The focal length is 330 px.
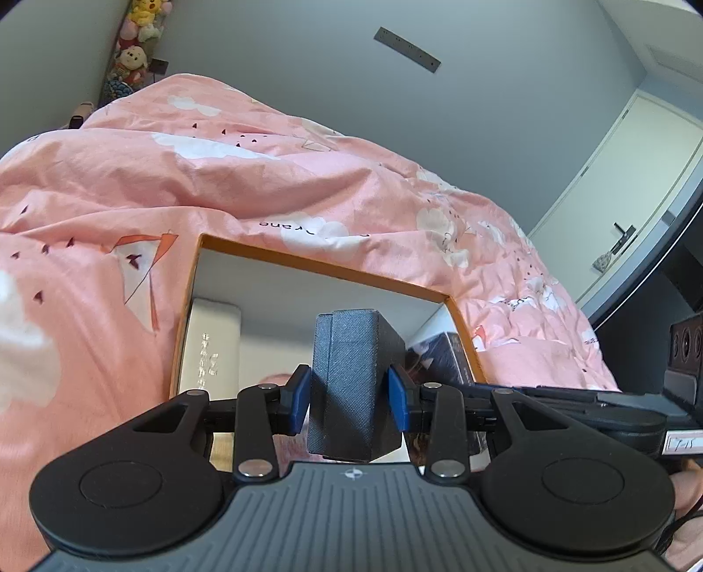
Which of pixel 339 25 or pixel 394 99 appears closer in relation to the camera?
pixel 339 25

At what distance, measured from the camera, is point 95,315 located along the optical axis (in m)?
0.221

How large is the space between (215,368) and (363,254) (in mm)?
296

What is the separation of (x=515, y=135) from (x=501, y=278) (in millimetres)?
1631

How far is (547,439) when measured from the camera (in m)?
0.061

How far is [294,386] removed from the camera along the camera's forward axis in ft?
0.377

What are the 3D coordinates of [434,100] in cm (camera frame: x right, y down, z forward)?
(50.8, -118.9, 171.9)

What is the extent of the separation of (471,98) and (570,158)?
3.307 feet

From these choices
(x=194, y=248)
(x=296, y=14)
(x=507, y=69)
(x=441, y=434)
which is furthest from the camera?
(x=507, y=69)

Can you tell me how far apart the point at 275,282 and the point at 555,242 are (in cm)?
255.0

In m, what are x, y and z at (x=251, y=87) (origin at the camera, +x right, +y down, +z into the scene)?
(-0.579, -1.196, 1.566)

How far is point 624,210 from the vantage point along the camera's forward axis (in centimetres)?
164.1

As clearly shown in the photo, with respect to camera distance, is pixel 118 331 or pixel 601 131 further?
pixel 601 131

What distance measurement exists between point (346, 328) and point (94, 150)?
0.407m

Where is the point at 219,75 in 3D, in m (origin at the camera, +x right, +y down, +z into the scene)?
(-0.764, -1.265, 1.477)

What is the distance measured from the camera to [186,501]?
45 mm

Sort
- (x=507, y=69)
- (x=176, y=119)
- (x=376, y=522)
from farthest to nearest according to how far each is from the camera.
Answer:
(x=507, y=69) → (x=176, y=119) → (x=376, y=522)

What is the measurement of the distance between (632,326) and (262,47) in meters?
2.809

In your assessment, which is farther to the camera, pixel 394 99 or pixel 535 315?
pixel 394 99

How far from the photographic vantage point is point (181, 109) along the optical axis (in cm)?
59.4

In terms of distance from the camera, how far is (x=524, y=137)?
188.7 centimetres

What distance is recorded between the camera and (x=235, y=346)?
0.311 meters

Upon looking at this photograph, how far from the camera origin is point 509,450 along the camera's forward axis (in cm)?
6.1
